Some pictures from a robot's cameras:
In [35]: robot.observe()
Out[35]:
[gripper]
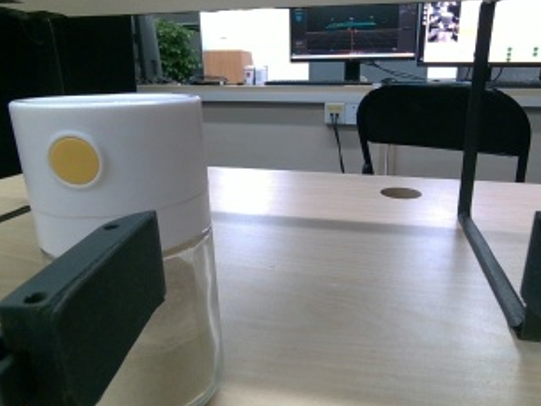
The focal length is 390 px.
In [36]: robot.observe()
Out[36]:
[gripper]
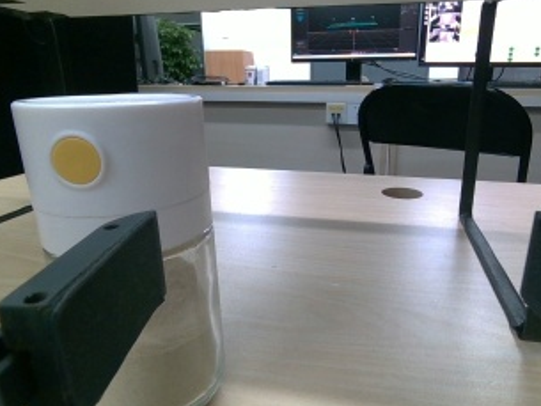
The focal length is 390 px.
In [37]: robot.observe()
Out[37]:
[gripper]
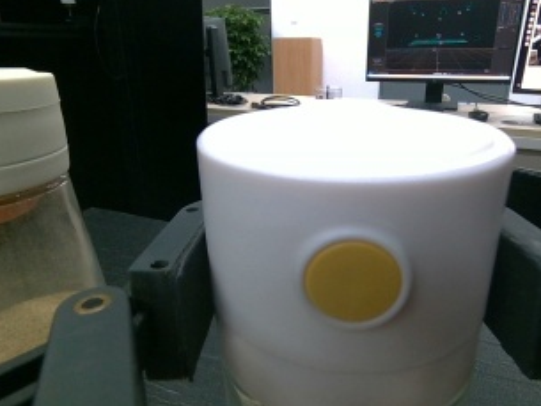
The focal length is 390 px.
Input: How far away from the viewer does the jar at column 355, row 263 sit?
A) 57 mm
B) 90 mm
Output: A
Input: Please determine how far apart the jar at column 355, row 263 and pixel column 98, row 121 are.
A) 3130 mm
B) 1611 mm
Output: B
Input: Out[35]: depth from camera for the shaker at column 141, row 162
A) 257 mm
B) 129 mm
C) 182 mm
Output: B
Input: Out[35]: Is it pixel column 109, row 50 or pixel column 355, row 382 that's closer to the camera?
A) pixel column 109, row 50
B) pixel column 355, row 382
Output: B
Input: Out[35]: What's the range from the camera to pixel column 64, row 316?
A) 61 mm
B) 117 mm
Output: A
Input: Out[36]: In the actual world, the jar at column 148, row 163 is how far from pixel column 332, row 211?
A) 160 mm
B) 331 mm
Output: B
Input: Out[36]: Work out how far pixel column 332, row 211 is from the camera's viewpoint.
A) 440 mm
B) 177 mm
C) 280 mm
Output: A
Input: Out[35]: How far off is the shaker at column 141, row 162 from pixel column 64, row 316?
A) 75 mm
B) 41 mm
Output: A
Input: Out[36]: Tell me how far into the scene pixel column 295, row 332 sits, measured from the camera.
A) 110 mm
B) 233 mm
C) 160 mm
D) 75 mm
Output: B
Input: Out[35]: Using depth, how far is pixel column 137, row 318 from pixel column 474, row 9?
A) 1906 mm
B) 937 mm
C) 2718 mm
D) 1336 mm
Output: A
